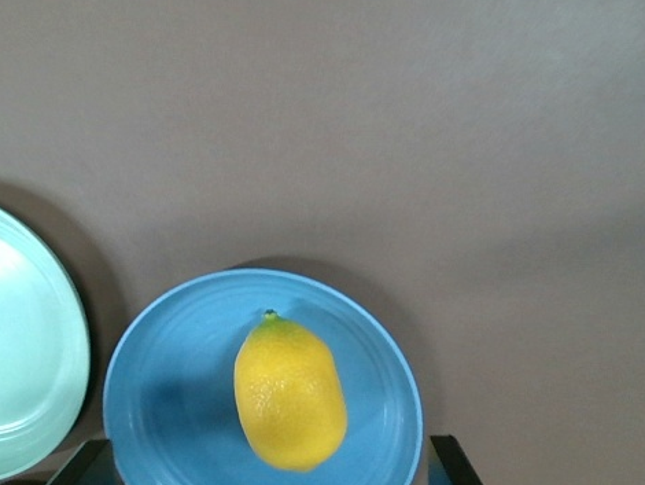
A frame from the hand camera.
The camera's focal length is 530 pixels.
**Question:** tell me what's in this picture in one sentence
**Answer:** a whole yellow lemon sits on a blue plate on a grey-brown surface, with part of a pale mint plate at the left and dark gripper tips at the bottom edge.

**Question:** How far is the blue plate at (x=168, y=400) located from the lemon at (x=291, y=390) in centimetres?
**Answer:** approx 10.3 cm

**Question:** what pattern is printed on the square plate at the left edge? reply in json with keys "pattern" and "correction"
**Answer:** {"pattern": null, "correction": "the plate at the left edge is round, not square, and no printed pattern is visible on it"}

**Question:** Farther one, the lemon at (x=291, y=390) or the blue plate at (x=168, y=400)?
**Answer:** The blue plate is further.

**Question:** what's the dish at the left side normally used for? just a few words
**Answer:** serving or eating food

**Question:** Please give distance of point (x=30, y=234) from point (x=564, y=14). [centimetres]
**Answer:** It comes to 32.2 cm.

